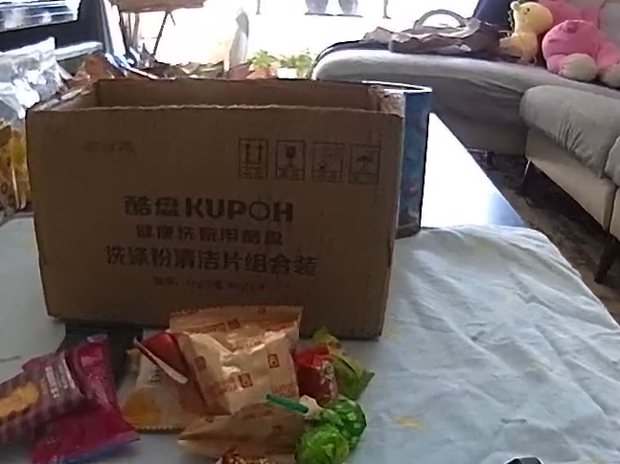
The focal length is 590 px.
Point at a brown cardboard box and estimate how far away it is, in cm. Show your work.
Position in the image: (174, 193)
Edge pixels: (33, 191), (396, 213)
Size in pixels = sqrt((396 - 33)**2 + (213 - 191)**2) = 364 px
Real size ~ 22.5 cm
Depth = focal length * real size / size in pixels = 590 * 22.5 / 364 = 36.5 cm
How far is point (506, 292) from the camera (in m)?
0.445
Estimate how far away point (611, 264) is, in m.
1.306
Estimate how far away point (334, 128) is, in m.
0.318
